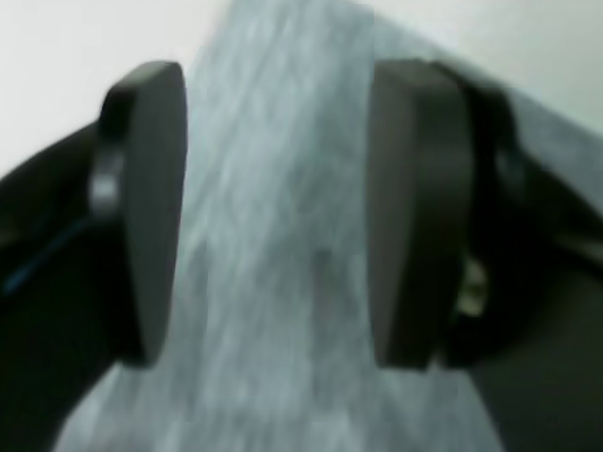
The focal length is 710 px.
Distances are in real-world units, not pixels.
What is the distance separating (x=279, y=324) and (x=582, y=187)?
112mm

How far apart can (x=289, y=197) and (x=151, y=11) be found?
0.071m

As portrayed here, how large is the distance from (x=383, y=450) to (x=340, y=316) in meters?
0.042

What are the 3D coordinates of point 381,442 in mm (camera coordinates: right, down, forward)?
(24, 64, 223)

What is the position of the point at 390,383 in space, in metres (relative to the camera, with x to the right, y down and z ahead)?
(0.027, 0.047, 0.224)

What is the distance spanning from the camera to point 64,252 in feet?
0.273

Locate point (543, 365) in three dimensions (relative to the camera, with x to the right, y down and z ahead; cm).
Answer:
(2.8, 1.6, 8.4)

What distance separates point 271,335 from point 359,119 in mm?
72

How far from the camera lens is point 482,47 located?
9.17 inches

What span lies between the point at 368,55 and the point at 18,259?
167 millimetres

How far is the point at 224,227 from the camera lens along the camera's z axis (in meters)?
0.215

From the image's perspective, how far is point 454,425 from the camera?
227 mm

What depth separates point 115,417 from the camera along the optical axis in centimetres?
20.7

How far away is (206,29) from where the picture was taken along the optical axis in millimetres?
215

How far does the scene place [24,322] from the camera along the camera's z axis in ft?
0.260

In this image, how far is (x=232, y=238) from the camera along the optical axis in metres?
0.215

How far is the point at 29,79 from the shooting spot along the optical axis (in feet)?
0.670
